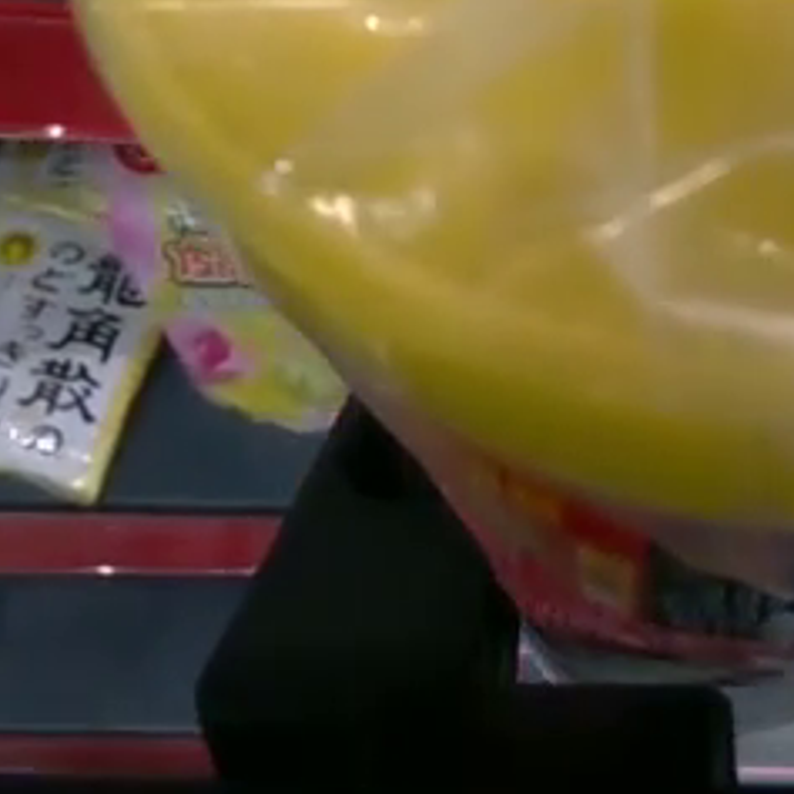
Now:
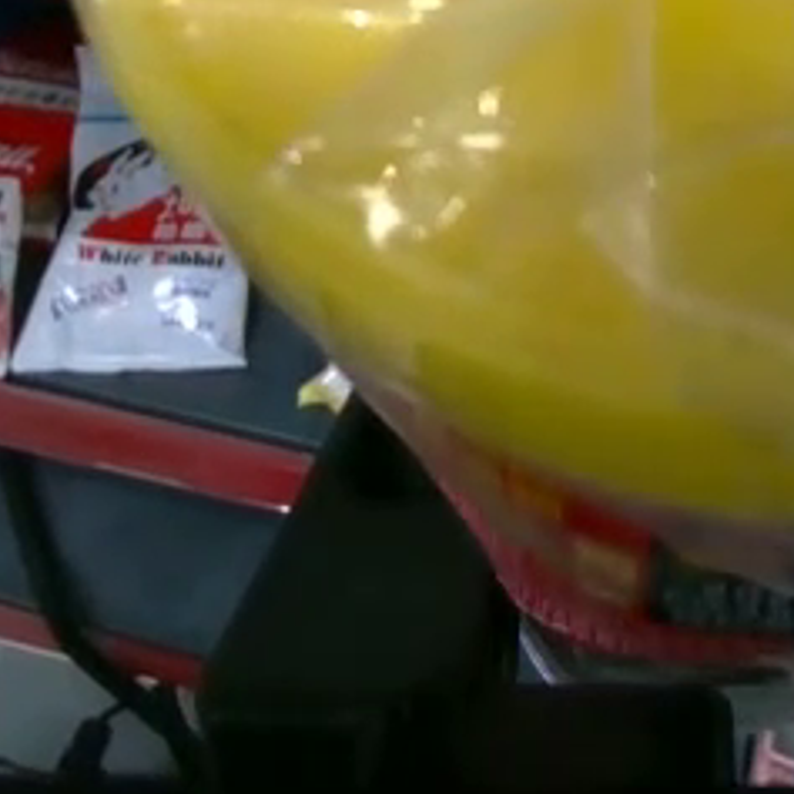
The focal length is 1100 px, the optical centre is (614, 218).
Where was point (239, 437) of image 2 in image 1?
out of view
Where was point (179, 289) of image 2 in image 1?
out of view
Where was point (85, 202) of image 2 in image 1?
out of view
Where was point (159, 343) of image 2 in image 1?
out of view
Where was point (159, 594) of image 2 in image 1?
out of view
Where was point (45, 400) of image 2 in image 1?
out of view
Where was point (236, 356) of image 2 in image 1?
out of view
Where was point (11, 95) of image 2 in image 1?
out of view
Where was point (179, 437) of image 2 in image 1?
out of view
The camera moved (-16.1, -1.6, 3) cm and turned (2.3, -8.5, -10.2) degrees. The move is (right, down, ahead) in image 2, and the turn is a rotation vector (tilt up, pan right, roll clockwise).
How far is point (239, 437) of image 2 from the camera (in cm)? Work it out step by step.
In image 1: out of view, so can't triangulate
Depth ≈ 64.5 cm
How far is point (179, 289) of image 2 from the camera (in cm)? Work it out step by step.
In image 1: out of view, so can't triangulate
Depth ≈ 66.2 cm
